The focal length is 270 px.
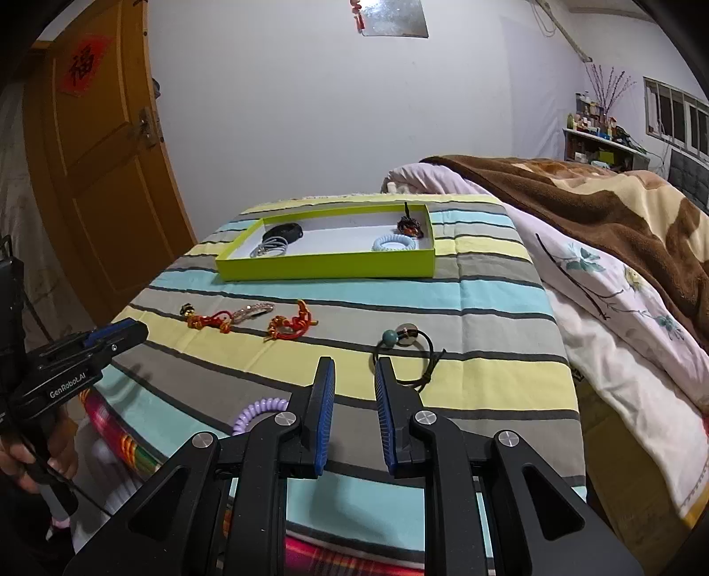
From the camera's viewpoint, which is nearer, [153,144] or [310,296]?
[310,296]

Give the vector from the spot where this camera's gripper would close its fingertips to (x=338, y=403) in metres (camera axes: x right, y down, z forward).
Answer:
(-0.011, 0.039, 0.054)

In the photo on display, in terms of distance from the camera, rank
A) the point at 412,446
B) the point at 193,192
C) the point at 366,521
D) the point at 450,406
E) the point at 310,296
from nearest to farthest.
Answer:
the point at 412,446
the point at 366,521
the point at 450,406
the point at 310,296
the point at 193,192

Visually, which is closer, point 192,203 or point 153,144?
point 153,144

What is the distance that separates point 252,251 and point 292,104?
3.770 ft

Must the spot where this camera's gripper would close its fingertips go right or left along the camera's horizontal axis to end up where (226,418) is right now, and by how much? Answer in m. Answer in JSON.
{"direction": "left", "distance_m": 0.098}

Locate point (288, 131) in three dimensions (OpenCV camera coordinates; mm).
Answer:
(-324, -837, 1170)

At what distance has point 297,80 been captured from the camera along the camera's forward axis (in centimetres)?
101.6

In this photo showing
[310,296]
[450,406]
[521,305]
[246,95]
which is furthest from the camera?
[246,95]

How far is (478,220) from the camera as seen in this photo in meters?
0.382

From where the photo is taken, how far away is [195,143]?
1067 millimetres

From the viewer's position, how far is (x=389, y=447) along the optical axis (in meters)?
0.070

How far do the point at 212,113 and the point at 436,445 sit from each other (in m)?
1.527

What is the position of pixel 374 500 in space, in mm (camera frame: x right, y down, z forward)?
(12, 115, 123)

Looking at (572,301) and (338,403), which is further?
(572,301)

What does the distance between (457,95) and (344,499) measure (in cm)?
179.6

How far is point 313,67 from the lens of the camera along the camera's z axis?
3.245 ft

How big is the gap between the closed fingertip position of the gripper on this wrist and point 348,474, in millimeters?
70

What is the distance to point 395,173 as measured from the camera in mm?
793

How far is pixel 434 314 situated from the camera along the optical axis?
242 millimetres

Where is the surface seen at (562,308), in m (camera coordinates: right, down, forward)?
(0.353, 0.018, 0.359)

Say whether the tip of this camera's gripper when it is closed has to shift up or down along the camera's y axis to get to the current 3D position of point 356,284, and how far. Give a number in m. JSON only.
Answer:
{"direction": "up", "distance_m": 0.050}

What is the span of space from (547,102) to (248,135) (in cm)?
211.9

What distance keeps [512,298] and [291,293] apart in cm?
23.6

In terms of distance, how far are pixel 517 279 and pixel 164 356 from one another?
39.3 centimetres

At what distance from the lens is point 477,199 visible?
459mm

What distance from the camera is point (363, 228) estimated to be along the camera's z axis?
0.414 m
